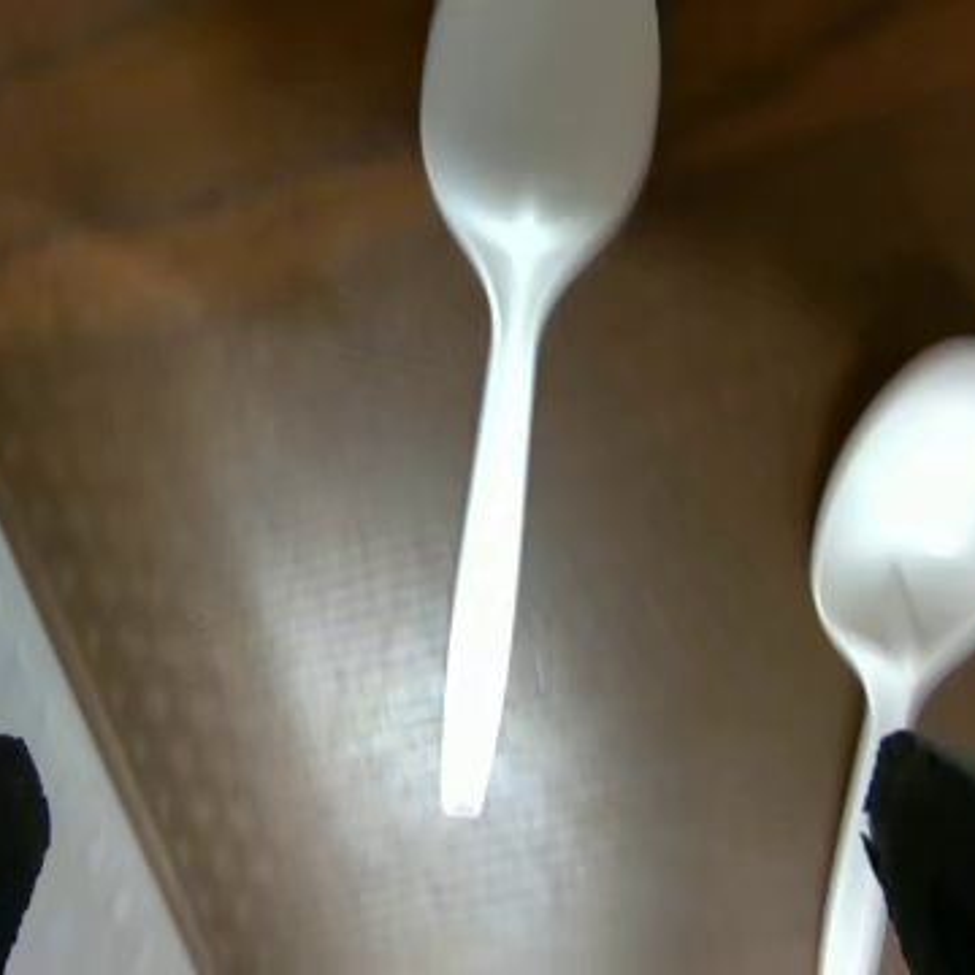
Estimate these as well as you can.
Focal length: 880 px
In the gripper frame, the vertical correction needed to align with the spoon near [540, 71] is 73 millimetres up.
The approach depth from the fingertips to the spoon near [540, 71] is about 82 millimetres.
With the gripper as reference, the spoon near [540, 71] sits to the right.
